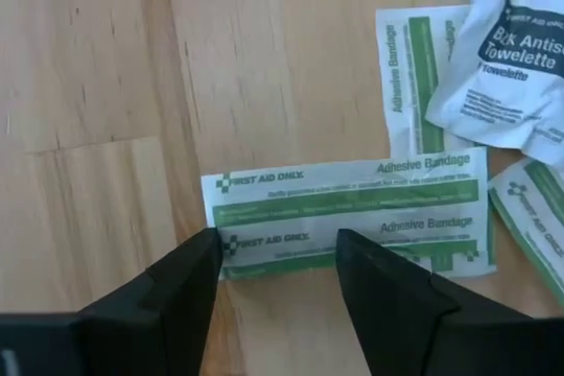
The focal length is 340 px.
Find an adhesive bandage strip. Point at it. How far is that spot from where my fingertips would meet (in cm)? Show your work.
Where the fingertips would meet: at (281, 250), depth ≈ 11.0 cm
Adhesive bandage strip: at (353, 213), depth ≈ 9.5 cm
Forward = object depth - fingertip depth = 9.5 - 11.0 = -1.5 cm
Right of the fingertips ≈ 1.9 cm
Down from the fingertips ≈ -1.3 cm
Total distance = √(forward² + right² + down²) = √((-1.5)² + 1.9² + (-1.3)²) = 2.7 cm
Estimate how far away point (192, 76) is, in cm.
9.4
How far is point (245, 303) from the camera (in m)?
0.094
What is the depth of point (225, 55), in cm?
9.4
